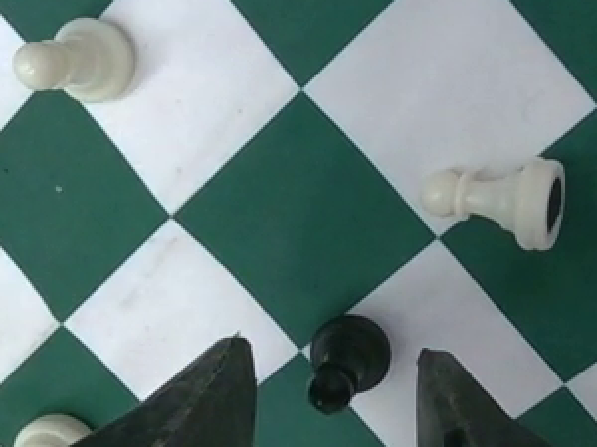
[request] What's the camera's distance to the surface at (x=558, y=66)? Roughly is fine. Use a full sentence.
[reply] The surface at (x=558, y=66) sits 145 mm from the camera.
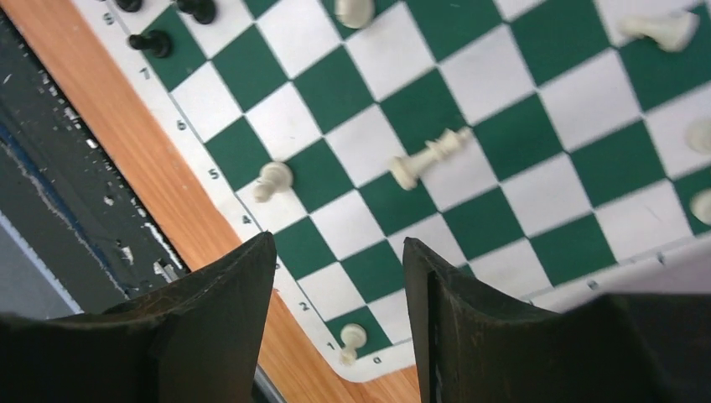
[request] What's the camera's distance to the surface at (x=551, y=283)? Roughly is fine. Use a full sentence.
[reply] The surface at (x=551, y=283) sits 215 mm from the camera.
